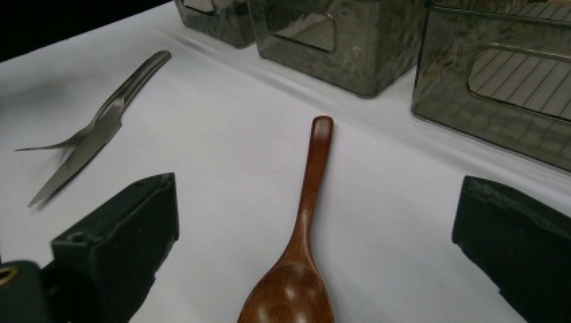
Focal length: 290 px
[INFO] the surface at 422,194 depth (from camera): 6.5 inches
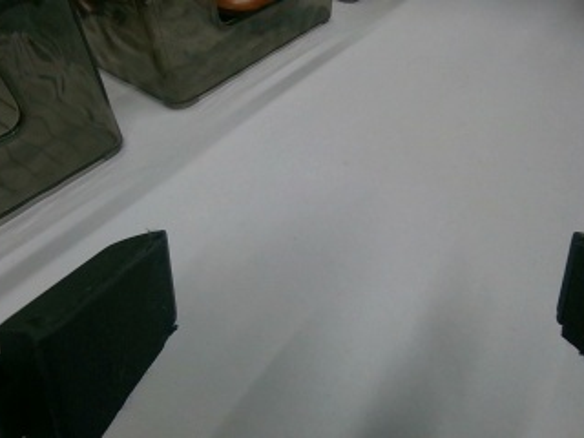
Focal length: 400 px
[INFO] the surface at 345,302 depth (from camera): 5.7 inches
